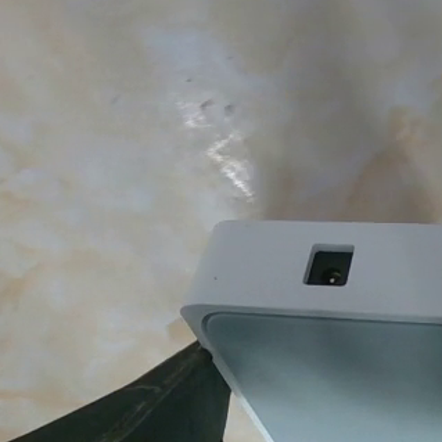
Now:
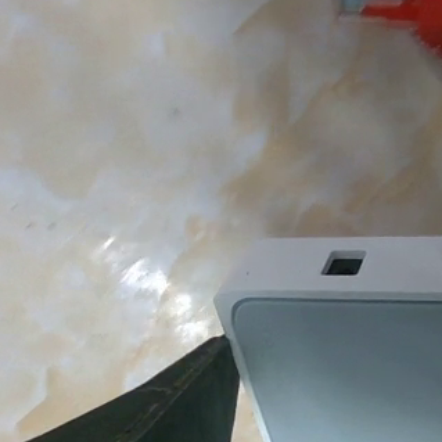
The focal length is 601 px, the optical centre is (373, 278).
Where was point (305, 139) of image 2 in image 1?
out of view
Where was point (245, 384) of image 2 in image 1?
moved
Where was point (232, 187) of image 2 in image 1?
out of view
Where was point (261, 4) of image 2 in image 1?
out of view
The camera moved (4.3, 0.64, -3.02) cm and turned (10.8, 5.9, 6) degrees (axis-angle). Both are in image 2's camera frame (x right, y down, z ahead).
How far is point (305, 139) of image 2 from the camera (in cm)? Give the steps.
Match in image 1: out of view, so can't triangulate
Depth: about 17.9 cm
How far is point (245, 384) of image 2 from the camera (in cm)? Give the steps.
Match in image 1: it moved, so can't triangulate
Depth: about 14.2 cm
